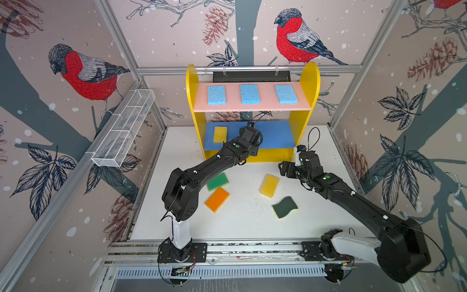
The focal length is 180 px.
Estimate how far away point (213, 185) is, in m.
0.93
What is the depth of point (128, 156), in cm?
91.0
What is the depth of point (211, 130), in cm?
100.2
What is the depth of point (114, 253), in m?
0.76
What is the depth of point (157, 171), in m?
1.01
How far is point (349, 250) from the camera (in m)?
0.58
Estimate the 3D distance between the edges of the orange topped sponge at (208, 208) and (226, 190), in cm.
11.9
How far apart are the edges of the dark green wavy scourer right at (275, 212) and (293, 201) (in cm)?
11.1
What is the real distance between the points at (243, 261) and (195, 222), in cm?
26.8
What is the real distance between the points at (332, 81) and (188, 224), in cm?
104.3
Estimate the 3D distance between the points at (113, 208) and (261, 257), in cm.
68.5
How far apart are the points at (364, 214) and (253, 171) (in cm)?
58.8
